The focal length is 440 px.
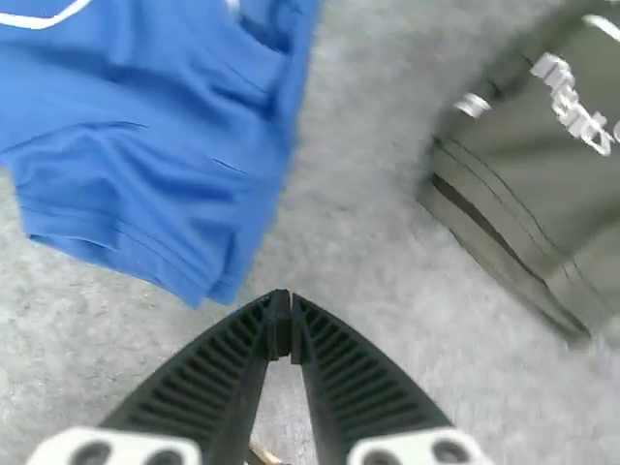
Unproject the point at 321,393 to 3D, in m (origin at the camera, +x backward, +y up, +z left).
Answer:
(-0.093, -0.034, -0.001)

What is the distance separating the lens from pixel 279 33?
21.3cm

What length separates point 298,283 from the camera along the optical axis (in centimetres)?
25.0

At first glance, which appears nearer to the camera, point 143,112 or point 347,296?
point 143,112

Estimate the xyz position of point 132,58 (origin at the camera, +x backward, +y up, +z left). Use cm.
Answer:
(-21.4, 8.5, 9.1)

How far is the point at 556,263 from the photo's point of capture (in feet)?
0.736

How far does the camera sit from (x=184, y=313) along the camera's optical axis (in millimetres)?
254

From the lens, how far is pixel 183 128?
216 millimetres

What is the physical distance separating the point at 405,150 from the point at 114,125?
0.148m

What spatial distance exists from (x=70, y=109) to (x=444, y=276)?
21.4cm

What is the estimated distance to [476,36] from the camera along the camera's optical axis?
218mm

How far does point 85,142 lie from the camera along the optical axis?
220 mm

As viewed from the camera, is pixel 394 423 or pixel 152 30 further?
pixel 152 30

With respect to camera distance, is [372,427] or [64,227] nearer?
[372,427]

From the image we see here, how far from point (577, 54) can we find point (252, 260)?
7.71 inches

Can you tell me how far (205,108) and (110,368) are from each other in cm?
16.5

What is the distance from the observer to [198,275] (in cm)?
23.7

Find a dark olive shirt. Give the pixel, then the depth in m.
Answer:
(542, 195), 0.215 m
